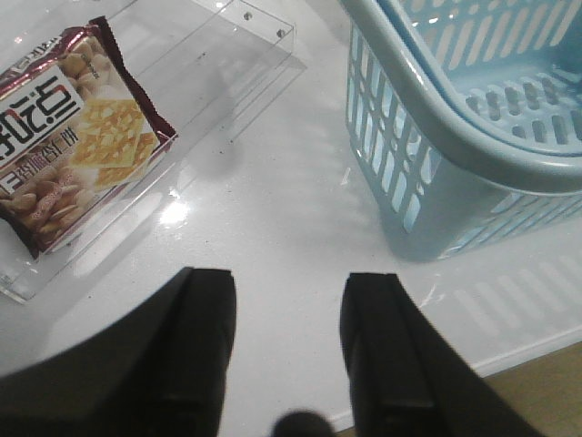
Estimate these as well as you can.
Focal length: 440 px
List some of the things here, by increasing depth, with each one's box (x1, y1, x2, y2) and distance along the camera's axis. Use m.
blue plastic basket: [340, 0, 582, 259], 0.202 m
brown snack package: [0, 17, 176, 258], 0.317 m
clear acrylic tray: [0, 0, 294, 301], 0.469 m

